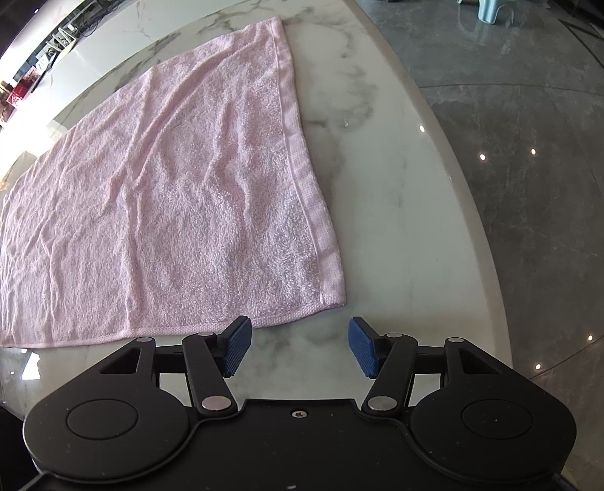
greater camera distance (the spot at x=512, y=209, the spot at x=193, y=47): the spot at x=512, y=209
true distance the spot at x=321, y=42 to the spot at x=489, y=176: 0.57 m
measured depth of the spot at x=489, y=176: 0.57 m
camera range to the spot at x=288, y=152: 0.20 m
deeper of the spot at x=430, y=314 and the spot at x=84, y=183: the spot at x=84, y=183
